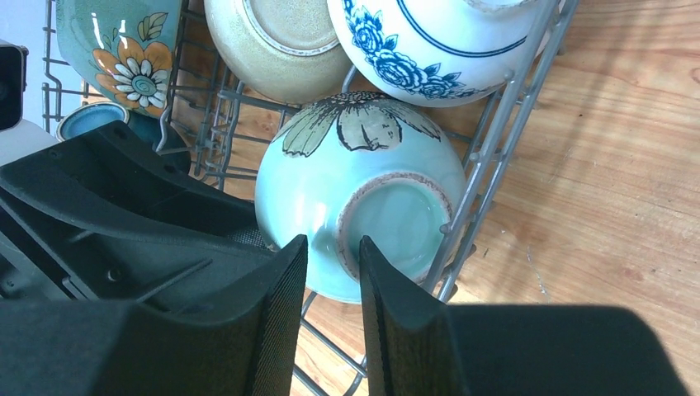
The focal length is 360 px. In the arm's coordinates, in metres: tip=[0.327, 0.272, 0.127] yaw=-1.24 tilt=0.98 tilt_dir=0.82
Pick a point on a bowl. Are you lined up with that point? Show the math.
Bowl: pixel (363, 177)
Where the gripper would land if lowered straight down: (332, 242)
Gap right in the image: about 0.012 m
Gap up in the image: about 0.026 m
Image right, in the arm's axes = (cos(yaw), sin(yaw)) = (cos(-1.24), sin(-1.24)) = (0.325, -0.946)
Image up, in the arm's axes = (-sin(yaw), cos(yaw)) = (0.946, 0.325)
Move = gap right * image right + gap up * image up = 0.012 * (0.325, -0.946) + 0.026 * (0.946, 0.325) = (0.028, -0.003) m
New position = tip + move = (0.327, 0.272) + (0.028, -0.003) = (0.355, 0.269) m
Distance to move = sqrt(0.028^2 + (-0.003)^2) = 0.028 m
Lined up (within 0.02 m)? 0.028 >= 0.02, so no
